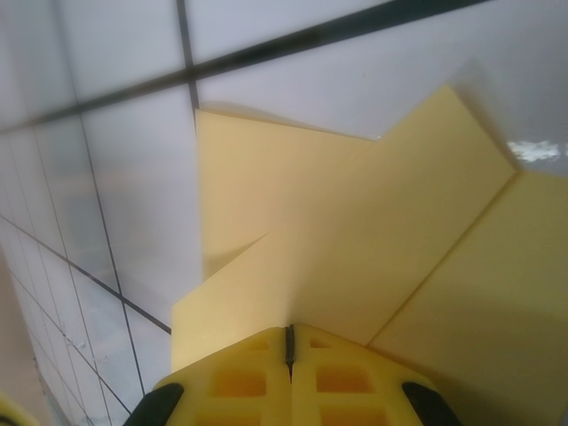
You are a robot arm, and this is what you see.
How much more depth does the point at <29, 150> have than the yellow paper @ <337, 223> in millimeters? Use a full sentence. The depth offset of the point at <29, 150> relative to the yellow paper @ <337, 223> is 182 millimetres.
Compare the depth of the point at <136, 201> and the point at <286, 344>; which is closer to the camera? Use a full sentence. In the comparison between the point at <136, 201> and the point at <286, 344>, the closer to the camera is the point at <286, 344>.
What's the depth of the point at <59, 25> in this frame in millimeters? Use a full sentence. From the look of it, the point at <59, 25> is 158 millimetres from the camera.
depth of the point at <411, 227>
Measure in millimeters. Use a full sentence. The point at <411, 227> is at a depth of 64 millimetres.
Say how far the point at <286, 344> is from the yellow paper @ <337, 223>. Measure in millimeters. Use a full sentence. Between the point at <286, 344> and the yellow paper @ <337, 223>, the distance is 29 millimetres.
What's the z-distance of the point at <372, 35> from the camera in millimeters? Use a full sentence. The estimated depth of the point at <372, 35> from the camera is 60 millimetres.
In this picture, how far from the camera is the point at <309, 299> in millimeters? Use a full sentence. From the viewpoint of this photo, the point at <309, 299> is 87 millimetres away.
